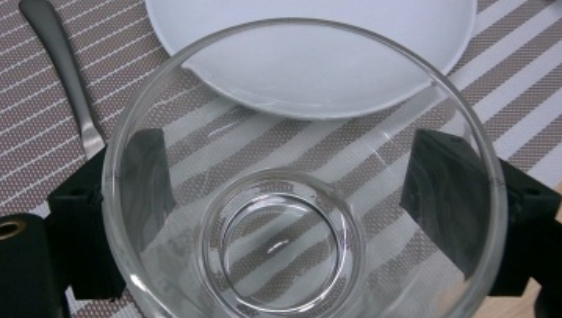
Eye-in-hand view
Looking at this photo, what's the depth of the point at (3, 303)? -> 5.0 centimeters
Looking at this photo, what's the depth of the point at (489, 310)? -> 16.5 centimeters
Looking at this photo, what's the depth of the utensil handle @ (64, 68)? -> 19.0 centimeters
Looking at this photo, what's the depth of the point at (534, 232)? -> 7.5 centimeters
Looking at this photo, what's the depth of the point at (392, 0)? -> 22.1 centimeters
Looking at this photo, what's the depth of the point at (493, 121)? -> 20.1 centimeters
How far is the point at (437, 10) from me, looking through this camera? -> 21.4 centimeters
